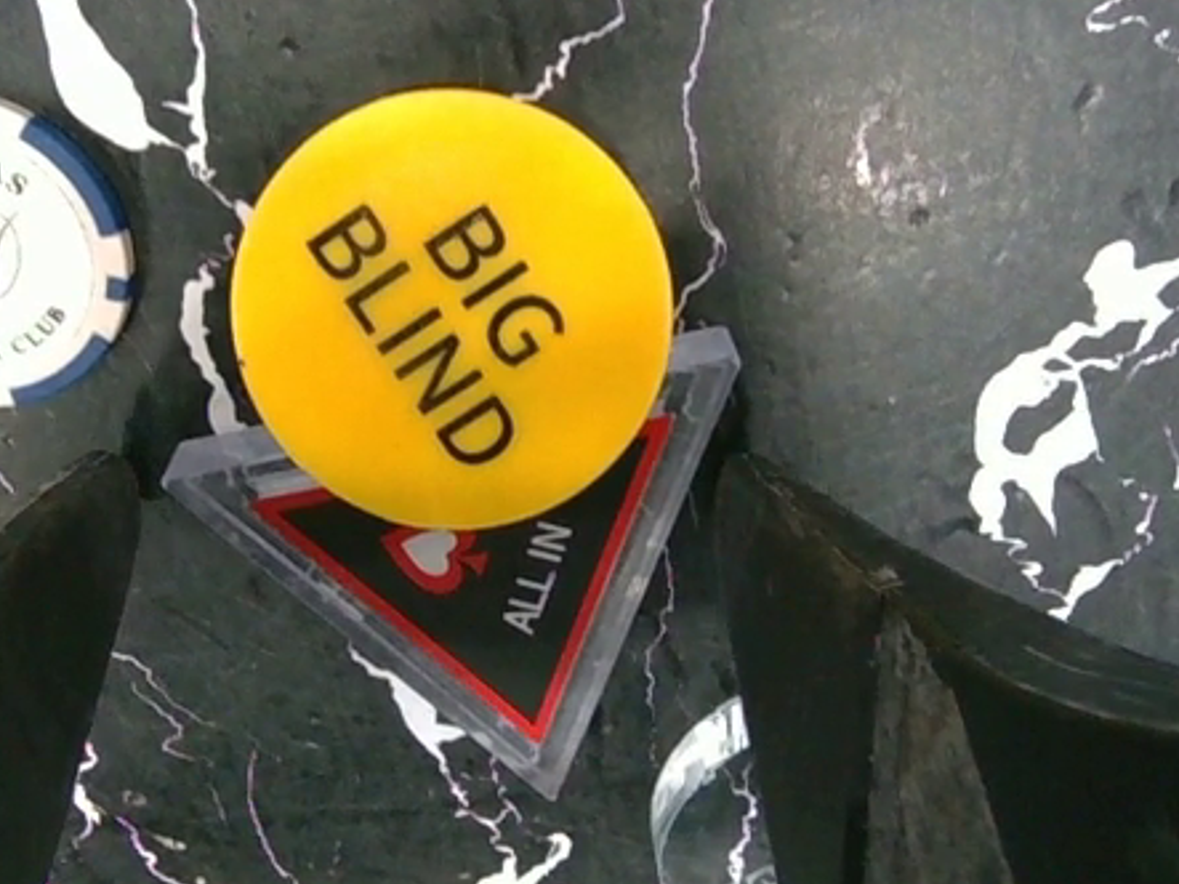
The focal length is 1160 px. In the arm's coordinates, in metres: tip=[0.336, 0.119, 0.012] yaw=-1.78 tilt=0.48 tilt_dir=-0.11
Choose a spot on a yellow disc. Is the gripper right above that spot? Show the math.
Yellow disc: pixel (448, 267)
Where the gripper would land: (417, 481)
Error right in the image ≈ 0.005 m
Error up in the image ≈ 0.033 m
Image right, in the arm's axes = (cos(yaw), sin(yaw)) = (cos(-1.78), sin(-1.78)) = (-0.208, -0.978)
Image up, in the arm's axes = (-sin(yaw), cos(yaw)) = (0.978, -0.208)
Move = error right × image right + error up × image up = 0.005 × (-0.208, -0.978) + 0.033 × (0.978, -0.208) = (0.031, -0.012) m
New position = tip + move = (0.336, 0.119) + (0.031, -0.012) = (0.367, 0.107) m
Distance to move = √(0.031² + (-0.012)²) = 0.033 m
Lined up (within 0.02 m)? 0.033 ≥ 0.02, so no
